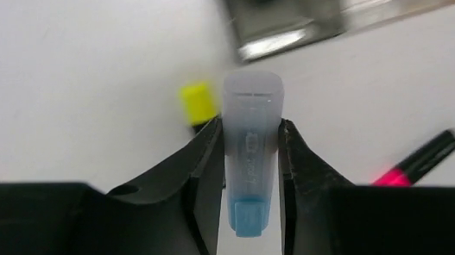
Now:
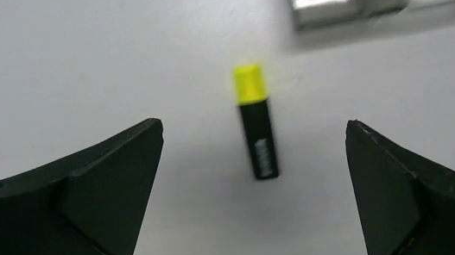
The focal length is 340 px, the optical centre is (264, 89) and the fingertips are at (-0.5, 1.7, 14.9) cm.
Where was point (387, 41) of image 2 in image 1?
[327, 48]
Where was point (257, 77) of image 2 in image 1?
[205, 95]
